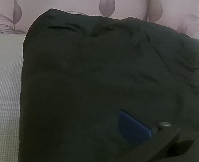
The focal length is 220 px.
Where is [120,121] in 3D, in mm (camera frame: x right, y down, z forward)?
(15, 27, 144)

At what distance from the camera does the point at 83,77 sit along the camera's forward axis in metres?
0.237

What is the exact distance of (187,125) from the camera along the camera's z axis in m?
0.207

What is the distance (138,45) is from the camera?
0.920 ft

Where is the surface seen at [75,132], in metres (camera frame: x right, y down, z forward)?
(-0.019, 0.045, 0.187)

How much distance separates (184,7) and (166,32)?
458 millimetres

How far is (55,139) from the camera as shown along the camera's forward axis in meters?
0.183

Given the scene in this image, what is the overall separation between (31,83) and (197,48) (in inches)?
9.99

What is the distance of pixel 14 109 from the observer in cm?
33.3

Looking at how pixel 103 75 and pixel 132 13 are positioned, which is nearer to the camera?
pixel 103 75

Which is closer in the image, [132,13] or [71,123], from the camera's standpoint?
[71,123]

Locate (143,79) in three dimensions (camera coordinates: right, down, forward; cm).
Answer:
(4.9, -0.1, 23.6)

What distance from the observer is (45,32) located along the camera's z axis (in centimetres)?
34.2

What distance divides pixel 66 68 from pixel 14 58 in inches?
11.06

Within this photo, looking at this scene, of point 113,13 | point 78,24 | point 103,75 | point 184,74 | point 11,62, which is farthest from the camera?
point 113,13

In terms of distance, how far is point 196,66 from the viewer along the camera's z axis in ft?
1.020

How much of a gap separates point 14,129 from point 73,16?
0.203 meters

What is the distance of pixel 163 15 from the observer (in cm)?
66.8

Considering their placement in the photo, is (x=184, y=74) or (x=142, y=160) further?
(x=184, y=74)

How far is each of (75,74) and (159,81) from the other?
0.309ft

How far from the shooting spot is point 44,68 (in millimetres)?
263

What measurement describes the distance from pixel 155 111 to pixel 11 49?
43.2cm

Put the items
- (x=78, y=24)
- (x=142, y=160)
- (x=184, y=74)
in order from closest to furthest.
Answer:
(x=142, y=160), (x=184, y=74), (x=78, y=24)
